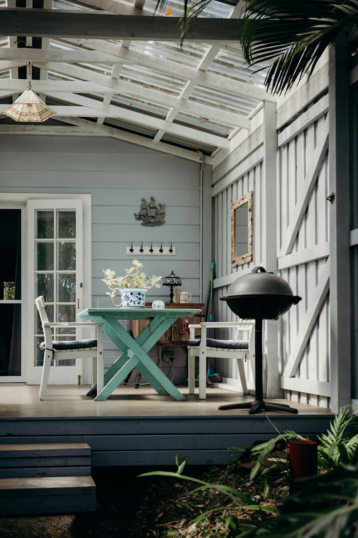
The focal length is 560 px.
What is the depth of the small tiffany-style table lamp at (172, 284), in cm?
691.4
